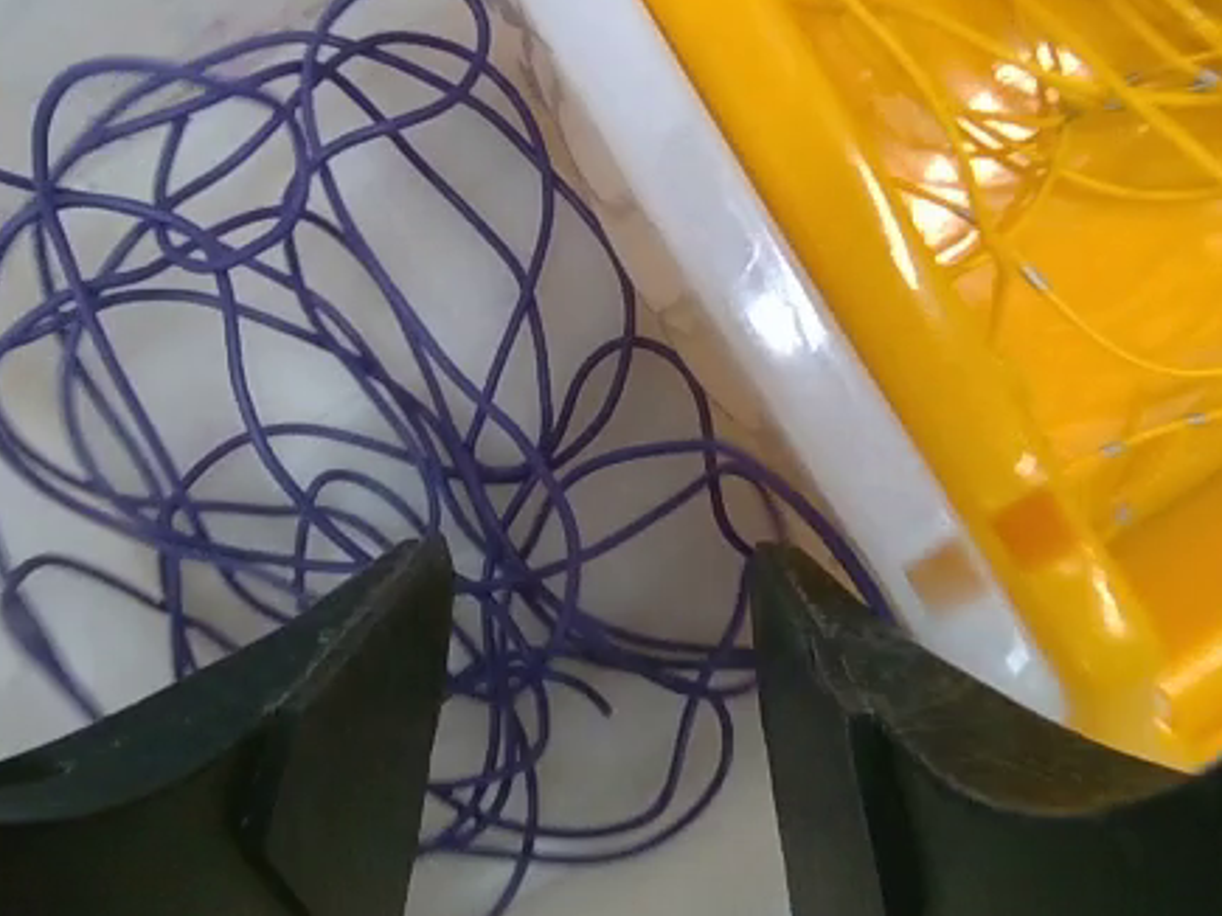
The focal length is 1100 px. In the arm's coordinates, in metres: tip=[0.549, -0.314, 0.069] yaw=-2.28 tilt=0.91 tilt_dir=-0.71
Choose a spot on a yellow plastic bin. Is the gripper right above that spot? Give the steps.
Yellow plastic bin: at (1198, 571)
Going straight down, the gripper lands at: (604, 545)
Error right in the image ≈ 0.087 m
Error up in the image ≈ -0.003 m
Image right, in the arm's axes = (cos(yaw), sin(yaw)) = (cos(-2.28), sin(-2.28)) = (-0.651, -0.759)
Image up, in the arm's axes = (-sin(yaw), cos(yaw)) = (0.759, -0.651)
Move = error right × image right + error up × image up = 0.087 × (-0.651, -0.759) + (-0.003) × (0.759, -0.651) = (-0.059, -0.064) m
New position = tip + move = (0.549, -0.314) + (-0.059, -0.064) = (0.490, -0.378) m
Length of the move = √((-0.059)² + (-0.064)²) = 0.087 m
Lined up (within 0.02 m)? 0.087 ≥ 0.02, so no
